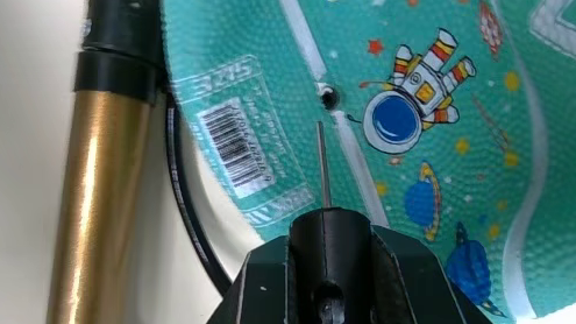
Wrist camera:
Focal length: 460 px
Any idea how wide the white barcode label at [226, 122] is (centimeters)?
about 1.3 centimeters
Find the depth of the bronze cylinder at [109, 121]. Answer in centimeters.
about 16.5 centimeters
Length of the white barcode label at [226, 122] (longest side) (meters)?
about 0.028 meters
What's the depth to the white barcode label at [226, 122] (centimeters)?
about 13.5 centimeters
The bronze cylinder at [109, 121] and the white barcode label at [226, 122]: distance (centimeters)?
about 5.5 centimeters
